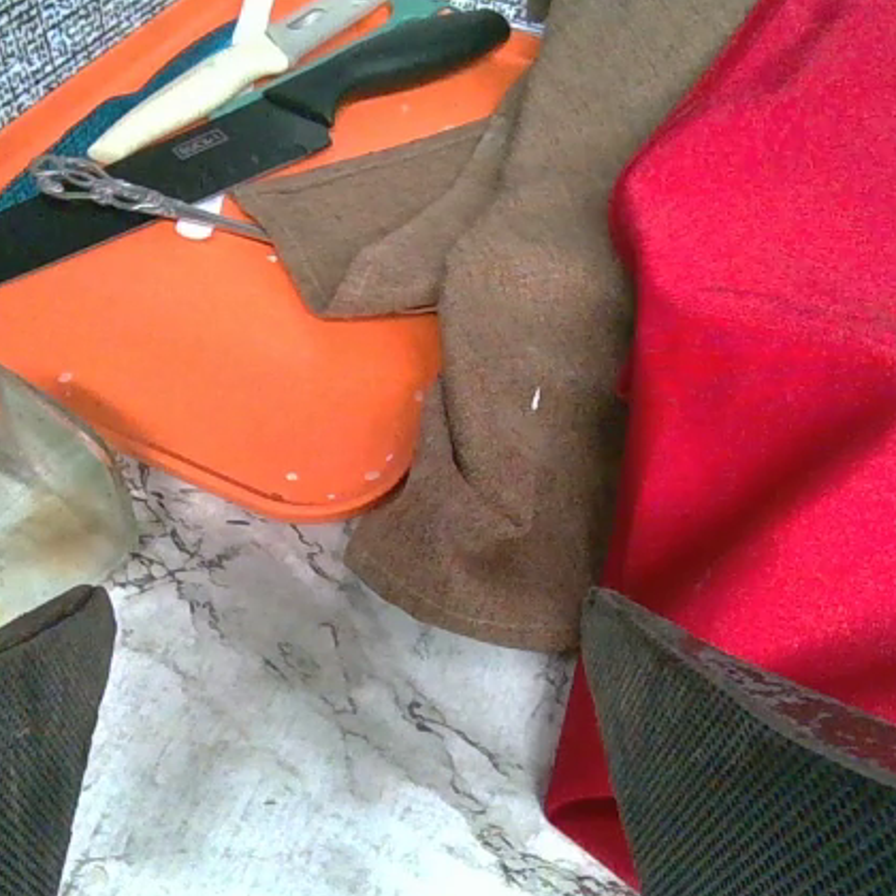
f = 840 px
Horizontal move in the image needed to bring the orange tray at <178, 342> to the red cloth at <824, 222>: right.
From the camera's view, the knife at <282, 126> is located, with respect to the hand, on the left.
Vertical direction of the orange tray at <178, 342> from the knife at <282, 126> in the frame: down
